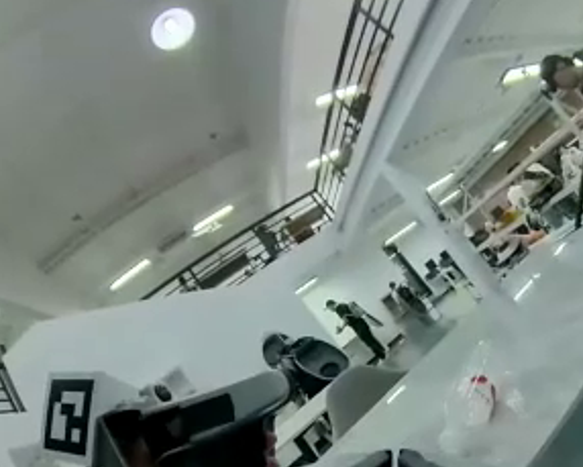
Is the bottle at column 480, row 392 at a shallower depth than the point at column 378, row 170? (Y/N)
Y.

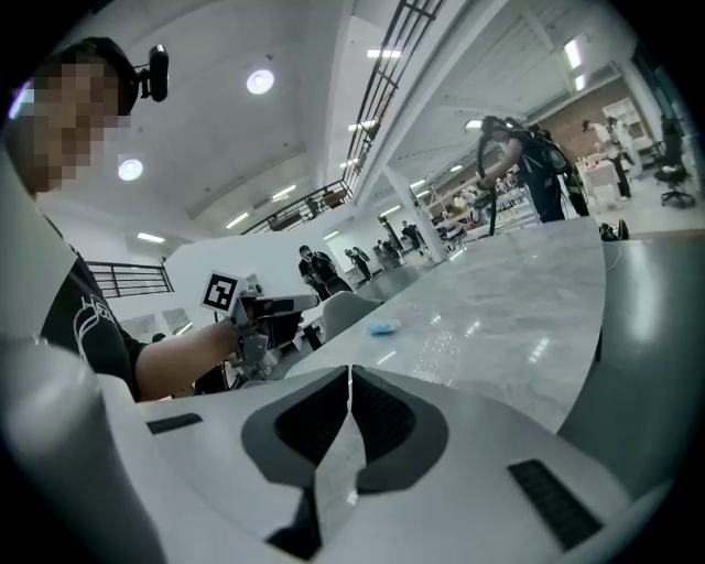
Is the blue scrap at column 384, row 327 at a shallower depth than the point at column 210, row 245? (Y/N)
Y.

